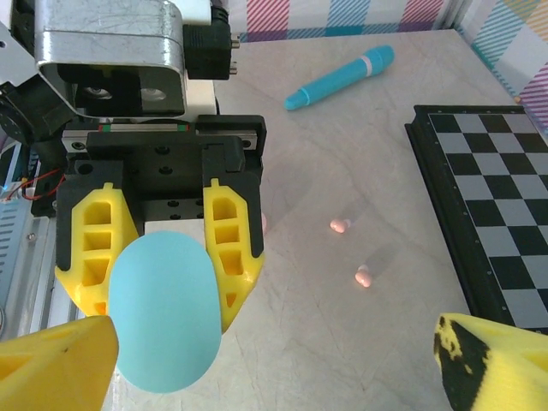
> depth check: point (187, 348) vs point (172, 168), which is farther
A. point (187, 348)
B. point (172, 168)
B
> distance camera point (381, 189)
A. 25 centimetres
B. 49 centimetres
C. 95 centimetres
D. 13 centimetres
B
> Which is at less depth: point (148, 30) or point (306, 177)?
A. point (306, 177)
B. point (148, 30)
B
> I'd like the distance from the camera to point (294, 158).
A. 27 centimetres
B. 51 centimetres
B
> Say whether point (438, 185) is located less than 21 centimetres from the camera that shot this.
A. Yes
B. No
B
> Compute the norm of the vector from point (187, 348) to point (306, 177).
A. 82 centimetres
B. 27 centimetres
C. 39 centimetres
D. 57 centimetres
C
